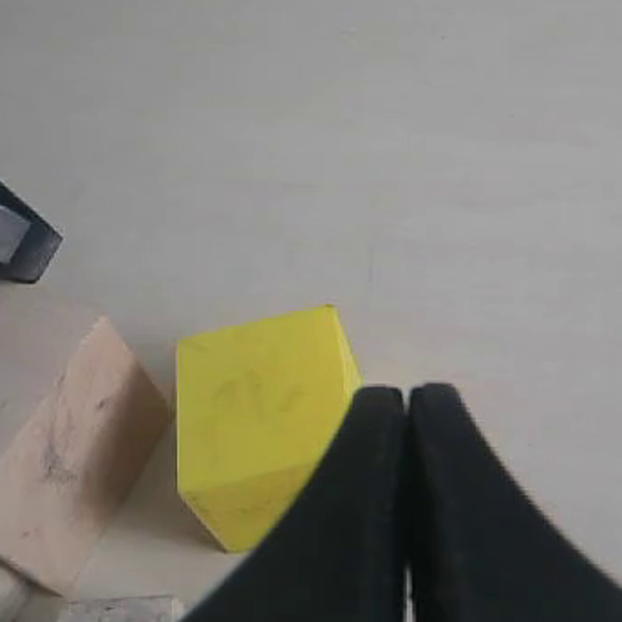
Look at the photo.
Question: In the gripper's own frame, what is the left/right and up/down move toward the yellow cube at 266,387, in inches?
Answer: Move the gripper 1.7 inches left and 3.7 inches down.

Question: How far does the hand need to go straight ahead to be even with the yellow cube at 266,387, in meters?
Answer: About 0.168 meters.

